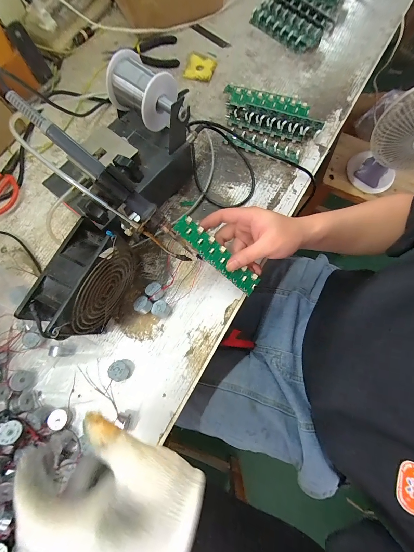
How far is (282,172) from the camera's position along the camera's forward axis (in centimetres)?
39.8

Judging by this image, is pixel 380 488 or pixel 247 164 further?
pixel 247 164

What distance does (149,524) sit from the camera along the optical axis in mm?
157

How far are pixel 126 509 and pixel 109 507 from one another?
12 millimetres

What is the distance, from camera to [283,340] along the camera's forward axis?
1.358 ft

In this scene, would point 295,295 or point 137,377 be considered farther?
point 295,295

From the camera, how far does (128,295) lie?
353mm

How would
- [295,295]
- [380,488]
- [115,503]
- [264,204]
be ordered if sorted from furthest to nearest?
[295,295], [264,204], [380,488], [115,503]

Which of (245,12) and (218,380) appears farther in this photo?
(245,12)

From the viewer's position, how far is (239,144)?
0.408 meters

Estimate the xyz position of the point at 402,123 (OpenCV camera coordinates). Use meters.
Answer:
(0.437, -0.340, 0.517)

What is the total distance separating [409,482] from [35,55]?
767 millimetres

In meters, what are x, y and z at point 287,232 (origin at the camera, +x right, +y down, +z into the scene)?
(0.104, -0.057, 0.300)

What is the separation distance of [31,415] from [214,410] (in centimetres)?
25.6

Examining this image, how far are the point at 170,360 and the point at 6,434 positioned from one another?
7.89 inches

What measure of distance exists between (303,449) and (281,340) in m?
0.163

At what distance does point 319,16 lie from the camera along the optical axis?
1.427ft

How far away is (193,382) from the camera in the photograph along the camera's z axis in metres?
0.315

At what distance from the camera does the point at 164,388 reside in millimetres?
315

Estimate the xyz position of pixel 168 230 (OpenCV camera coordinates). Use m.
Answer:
(-0.043, -0.050, 0.254)

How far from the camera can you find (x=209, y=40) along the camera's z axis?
461 mm

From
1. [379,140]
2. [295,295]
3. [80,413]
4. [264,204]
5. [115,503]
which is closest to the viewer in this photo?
[115,503]

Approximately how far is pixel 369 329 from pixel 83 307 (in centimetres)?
36.3
